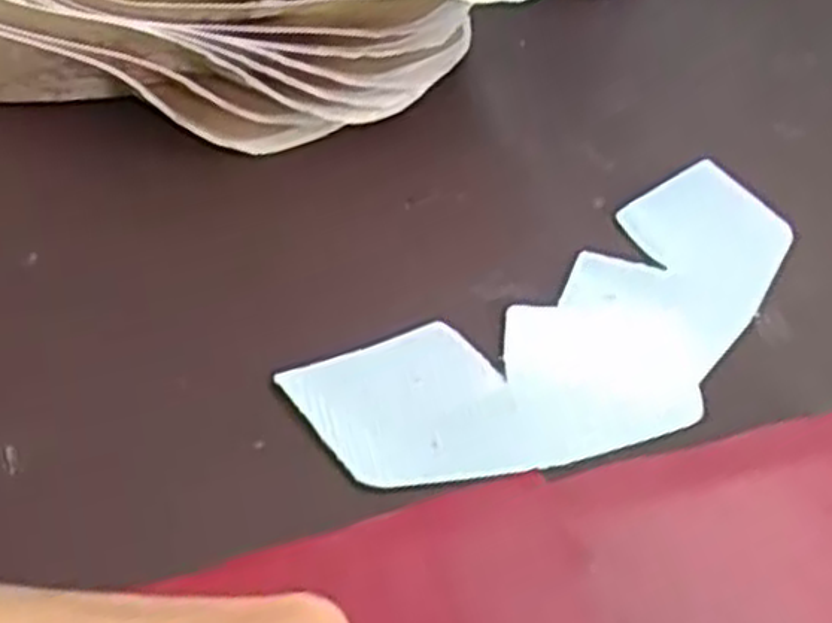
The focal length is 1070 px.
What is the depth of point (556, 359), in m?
0.381
